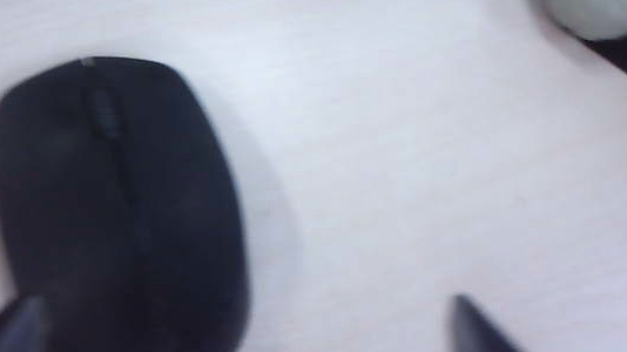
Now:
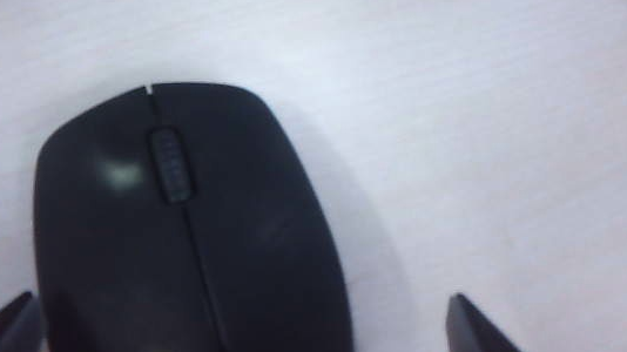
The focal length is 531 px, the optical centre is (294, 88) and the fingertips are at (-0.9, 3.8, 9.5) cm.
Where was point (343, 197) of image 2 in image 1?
[244, 152]
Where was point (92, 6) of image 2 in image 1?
out of view
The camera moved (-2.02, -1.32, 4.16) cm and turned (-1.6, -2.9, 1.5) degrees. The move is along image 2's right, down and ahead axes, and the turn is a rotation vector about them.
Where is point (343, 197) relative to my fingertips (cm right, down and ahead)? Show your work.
In image 1: (244, 152)
Lens distortion: small
With the camera's turn undone = (244, 152) rotated by (1.6, 2.9, -1.5) degrees = (273, 138)
Shift in x = 273 − 343 = -70 px
Pixels from centre = 273 − 294 = -21 px
Depth = (focal length × move right − pixels from centre × move ahead) ÷ shift = (531 × (-2.02) − (-21) × 4.16) ÷ (-70) = (-1072.62 − (-87.36)) ÷ (-70) = -985.26 ÷ (-70) = 14.1 cm
Right of the camera = (x − centre x) × depth ÷ focal length = (343 − 294) × 14.1 ÷ 531 = 1.3 cm
Down from the camera = (y − centre y) × depth ÷ focal length = (197 − 88) × 14.1 ÷ 531 = 2.9 cm
Offset = (right, down, depth) − fingertips = (1.3, 2.9, 14.1) − (-0.9, 3.8, 9.5) = (2.2, -0.9, 4.6) cm
If I closed now, would that point be between the fingertips? no
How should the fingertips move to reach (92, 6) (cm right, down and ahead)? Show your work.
In image 1: out of view, so can't triangulate
Estimated depth ≈ 15.3 cm
Right of the camera = (x − centre x) × depth ÷ focal length = (92 − 294) × 15.3 ÷ 531 = -5.8 cm
Down from the camera = (y − centre y) × depth ÷ focal length = (6 − 88) × 15.3 ÷ 531 = -2.4 cm
Offset = (right, down, depth) − fingertips = (-5.8, -2.4, 15.3) − (-0.9, 3.8, 9.5) = (-4.9, -6.2, 5.8) cm
If I closed now, would that point be between the fingertips? no
